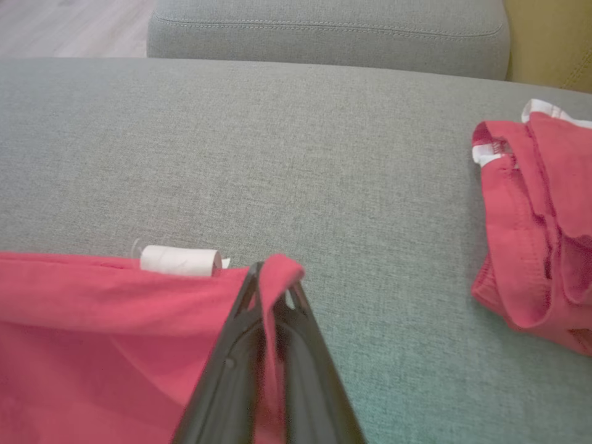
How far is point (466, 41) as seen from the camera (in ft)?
1.435

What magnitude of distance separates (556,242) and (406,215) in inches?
2.83

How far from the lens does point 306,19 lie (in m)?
0.443

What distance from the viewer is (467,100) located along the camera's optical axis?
27.5 cm

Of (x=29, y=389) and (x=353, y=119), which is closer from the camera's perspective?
(x=29, y=389)

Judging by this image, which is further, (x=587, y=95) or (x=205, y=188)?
(x=587, y=95)

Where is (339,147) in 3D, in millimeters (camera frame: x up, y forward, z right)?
(53, 224, 30)

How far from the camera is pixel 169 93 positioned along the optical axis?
26.7cm

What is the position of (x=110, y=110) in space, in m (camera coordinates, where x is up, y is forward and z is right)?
(0.095, 0.250, -0.157)

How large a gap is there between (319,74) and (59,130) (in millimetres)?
233

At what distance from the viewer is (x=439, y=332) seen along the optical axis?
15.1 cm

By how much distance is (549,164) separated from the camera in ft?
0.512

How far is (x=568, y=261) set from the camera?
5.15 inches

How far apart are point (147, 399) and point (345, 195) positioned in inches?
6.01

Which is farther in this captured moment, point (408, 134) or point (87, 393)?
point (408, 134)

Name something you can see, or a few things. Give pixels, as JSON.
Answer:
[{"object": "white label", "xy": [180, 260]}]

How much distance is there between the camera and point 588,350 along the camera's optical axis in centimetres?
14.3

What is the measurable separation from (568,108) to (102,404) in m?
0.404
